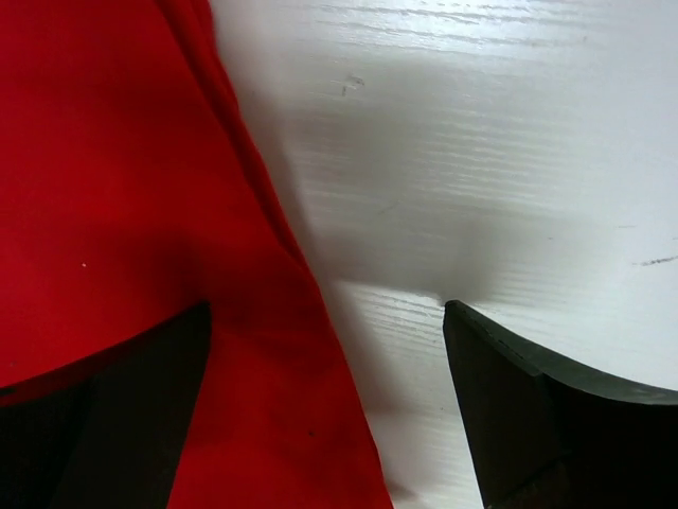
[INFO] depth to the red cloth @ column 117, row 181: 5.5 inches
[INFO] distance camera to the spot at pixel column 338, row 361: 6.4 inches
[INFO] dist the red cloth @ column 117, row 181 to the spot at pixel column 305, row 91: 2.8 inches
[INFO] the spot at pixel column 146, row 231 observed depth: 5.8 inches
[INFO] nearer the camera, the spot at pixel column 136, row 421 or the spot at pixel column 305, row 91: the spot at pixel column 136, row 421
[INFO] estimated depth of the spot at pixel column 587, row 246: 5.5 inches
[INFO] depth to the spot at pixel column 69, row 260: 6.0 inches
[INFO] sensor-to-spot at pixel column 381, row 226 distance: 5.8 inches
